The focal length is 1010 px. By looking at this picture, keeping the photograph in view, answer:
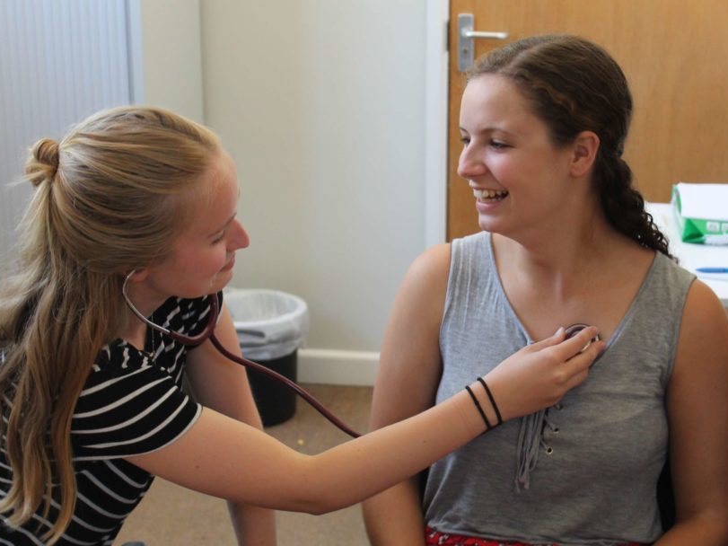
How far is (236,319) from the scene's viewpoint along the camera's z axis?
330cm

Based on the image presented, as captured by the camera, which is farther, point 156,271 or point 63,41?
point 63,41

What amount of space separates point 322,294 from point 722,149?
1.34 metres

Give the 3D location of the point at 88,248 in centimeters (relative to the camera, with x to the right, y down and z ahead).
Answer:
(-28, -3, 104)

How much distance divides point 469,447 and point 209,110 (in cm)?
221

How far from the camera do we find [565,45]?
1.22 m

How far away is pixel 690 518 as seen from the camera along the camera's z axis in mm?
1249

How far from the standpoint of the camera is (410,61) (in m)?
3.11

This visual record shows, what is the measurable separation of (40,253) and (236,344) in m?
0.30

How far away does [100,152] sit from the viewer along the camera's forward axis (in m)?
1.04

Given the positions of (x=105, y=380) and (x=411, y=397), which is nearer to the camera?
(x=105, y=380)

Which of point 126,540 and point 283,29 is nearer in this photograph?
point 126,540

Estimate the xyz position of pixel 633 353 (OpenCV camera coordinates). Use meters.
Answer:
(0.33, 0.10, 1.23)

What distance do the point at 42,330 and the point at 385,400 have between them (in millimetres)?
473

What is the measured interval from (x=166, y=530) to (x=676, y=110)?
1.87 m

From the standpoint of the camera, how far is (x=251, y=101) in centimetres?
322

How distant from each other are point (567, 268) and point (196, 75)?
211 cm

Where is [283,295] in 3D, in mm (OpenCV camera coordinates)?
(-259, 71, 3261)

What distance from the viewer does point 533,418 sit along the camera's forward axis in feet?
4.05

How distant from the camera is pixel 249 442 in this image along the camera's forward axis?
1.08m

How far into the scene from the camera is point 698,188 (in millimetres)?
2327

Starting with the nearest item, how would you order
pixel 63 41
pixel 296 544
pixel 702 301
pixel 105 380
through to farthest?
pixel 105 380
pixel 702 301
pixel 296 544
pixel 63 41

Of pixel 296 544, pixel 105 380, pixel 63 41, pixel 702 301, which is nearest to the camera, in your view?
pixel 105 380
